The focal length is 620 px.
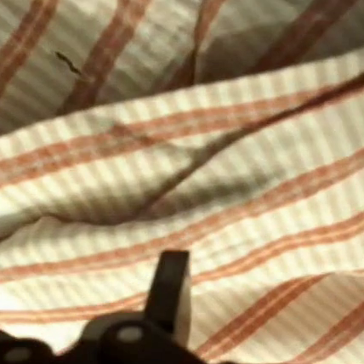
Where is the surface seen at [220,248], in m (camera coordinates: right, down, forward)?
(0.014, 0.024, 0.222)

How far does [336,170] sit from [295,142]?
1.7 centimetres

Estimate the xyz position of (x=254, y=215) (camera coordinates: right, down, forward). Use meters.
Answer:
(0.025, 0.012, 0.213)

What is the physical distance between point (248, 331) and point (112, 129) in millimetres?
96

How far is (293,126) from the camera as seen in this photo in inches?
7.83

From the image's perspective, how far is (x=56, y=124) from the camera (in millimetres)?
207

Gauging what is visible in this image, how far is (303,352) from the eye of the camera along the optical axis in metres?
0.239

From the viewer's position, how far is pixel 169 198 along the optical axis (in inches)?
8.54

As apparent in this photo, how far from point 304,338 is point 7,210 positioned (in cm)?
12.1

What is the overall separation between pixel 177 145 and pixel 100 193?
0.032m

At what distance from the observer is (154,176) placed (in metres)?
0.215

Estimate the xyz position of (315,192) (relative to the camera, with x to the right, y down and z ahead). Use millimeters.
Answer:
(46, 4, 209)

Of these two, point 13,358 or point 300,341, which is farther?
point 300,341

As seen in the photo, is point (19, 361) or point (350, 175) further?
point (350, 175)

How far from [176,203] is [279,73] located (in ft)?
0.190

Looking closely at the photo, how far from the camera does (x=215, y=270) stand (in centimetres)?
23.0

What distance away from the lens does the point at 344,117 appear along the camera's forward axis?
195 millimetres

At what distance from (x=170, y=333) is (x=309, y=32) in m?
0.112

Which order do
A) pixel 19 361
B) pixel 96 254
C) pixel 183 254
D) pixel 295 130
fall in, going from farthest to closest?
1. pixel 96 254
2. pixel 295 130
3. pixel 183 254
4. pixel 19 361

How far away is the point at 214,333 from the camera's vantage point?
24.5cm

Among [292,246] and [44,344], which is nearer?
[44,344]

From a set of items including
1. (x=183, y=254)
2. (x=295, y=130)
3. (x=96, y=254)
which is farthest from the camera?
(x=96, y=254)

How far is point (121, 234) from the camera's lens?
21.7 centimetres
